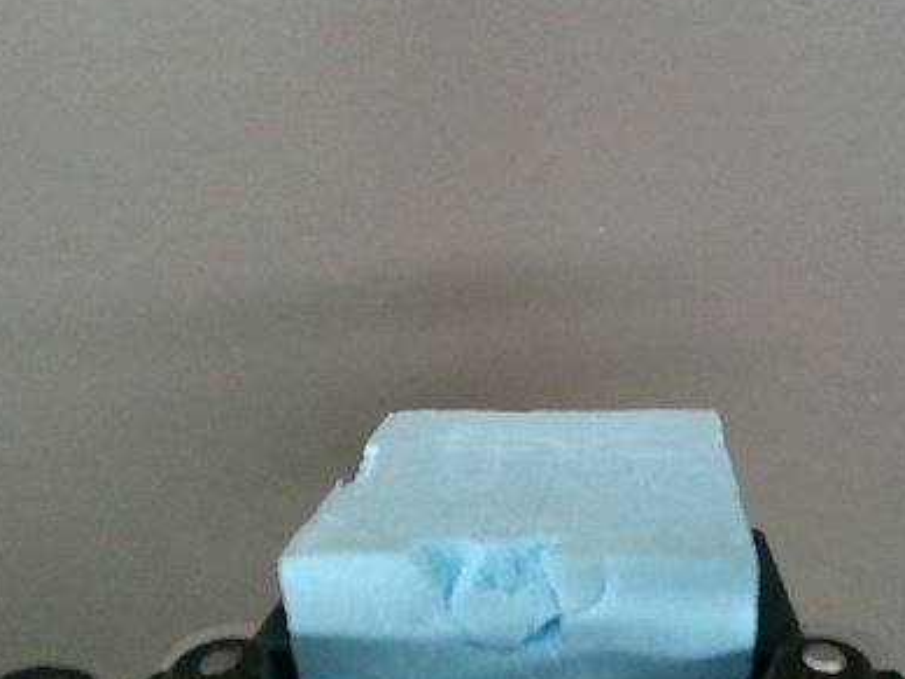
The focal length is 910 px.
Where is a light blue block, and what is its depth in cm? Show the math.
Location: (521, 605)
Endpoints: (290, 616), (754, 616)
Apparent size = 754 − 290 = 464 px
Actual size ≈ 6.1 cm
Depth = focal length × actual size ÷ apparent size = 910 × 6.1 ÷ 464 = 12.0 cm
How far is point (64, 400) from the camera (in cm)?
60.6
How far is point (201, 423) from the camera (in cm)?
60.5
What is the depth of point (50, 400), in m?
0.607
